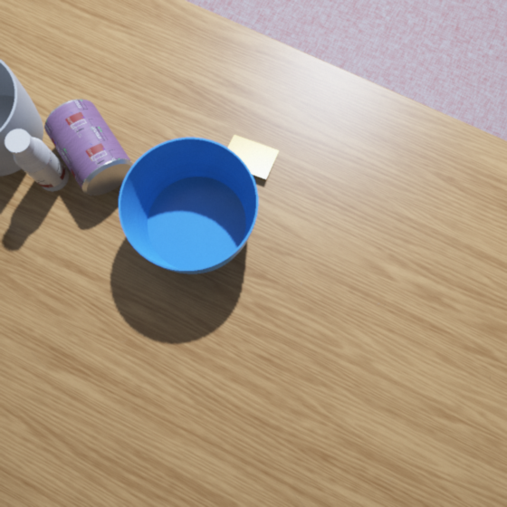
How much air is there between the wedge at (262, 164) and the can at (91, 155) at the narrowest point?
about 11.8 centimeters
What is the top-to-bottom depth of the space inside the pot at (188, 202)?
about 8.9 centimeters
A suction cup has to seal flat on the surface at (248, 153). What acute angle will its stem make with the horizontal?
about 77°
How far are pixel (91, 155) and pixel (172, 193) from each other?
about 11.9 centimeters
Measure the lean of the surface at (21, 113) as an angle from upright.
about 1°
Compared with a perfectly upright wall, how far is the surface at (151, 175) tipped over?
about 10°
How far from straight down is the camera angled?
about 13°
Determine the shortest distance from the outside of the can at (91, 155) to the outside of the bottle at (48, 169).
about 0.6 centimeters
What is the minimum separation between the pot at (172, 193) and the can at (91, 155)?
about 3.1 centimeters
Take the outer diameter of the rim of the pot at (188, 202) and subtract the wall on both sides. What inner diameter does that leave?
about 16.3 centimeters
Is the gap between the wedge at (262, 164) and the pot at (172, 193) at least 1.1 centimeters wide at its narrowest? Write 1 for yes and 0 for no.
1
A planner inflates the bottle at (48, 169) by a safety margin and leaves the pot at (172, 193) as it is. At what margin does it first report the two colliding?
about 10.8 centimeters
